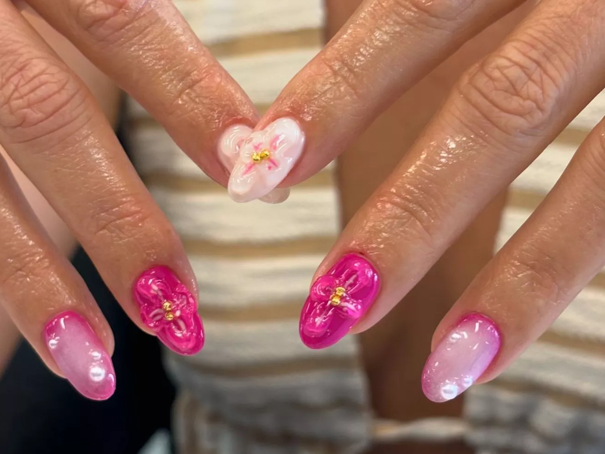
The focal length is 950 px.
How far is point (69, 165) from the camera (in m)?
0.170
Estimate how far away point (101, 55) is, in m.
0.175
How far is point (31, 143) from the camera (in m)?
0.171
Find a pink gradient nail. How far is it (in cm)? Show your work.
Position in the image: (338, 301)
Endpoints: (306, 344), (368, 261)
Size in the image = sqrt((368 - 306)**2 + (344 - 261)**2) = 104 px
Actual size ~ 1.8 cm
Depth = focal length * actual size / size in the image = 950 * 1.8 / 104 = 16.4 cm
